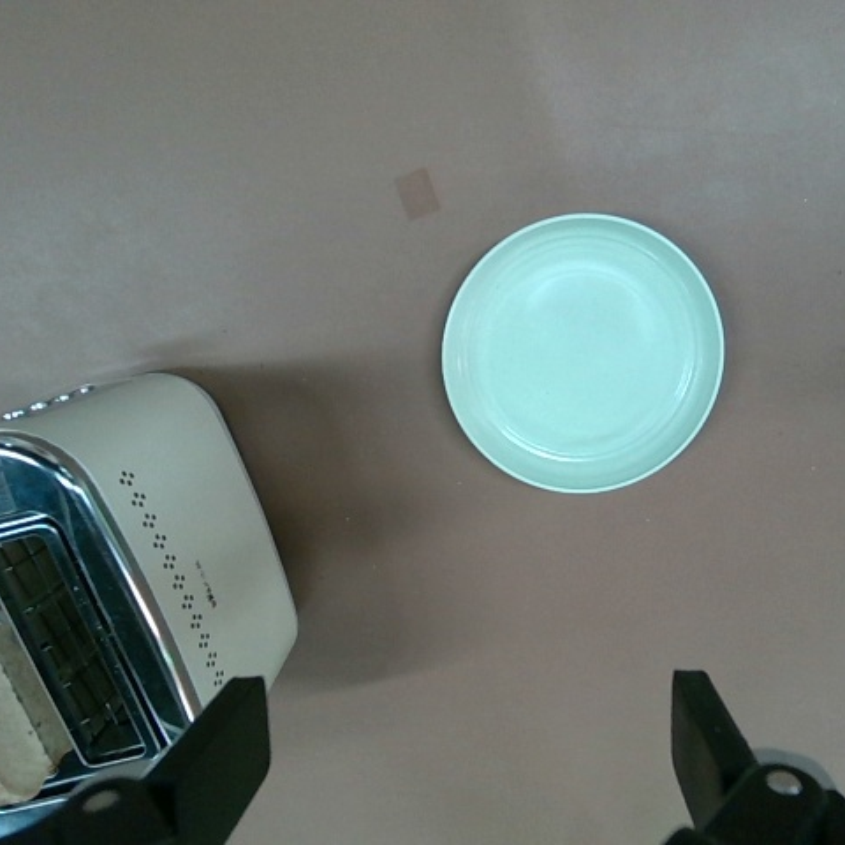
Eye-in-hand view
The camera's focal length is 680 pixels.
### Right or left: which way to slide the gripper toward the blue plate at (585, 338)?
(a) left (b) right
b

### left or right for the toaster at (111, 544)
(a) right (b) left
b

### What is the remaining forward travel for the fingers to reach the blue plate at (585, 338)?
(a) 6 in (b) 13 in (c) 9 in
b

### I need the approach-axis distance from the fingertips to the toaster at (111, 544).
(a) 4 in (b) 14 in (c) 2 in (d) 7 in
d

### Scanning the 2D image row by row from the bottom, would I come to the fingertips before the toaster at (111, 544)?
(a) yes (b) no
a

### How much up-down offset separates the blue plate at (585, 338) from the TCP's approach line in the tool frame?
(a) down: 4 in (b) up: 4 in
b

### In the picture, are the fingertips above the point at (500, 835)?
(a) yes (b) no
a

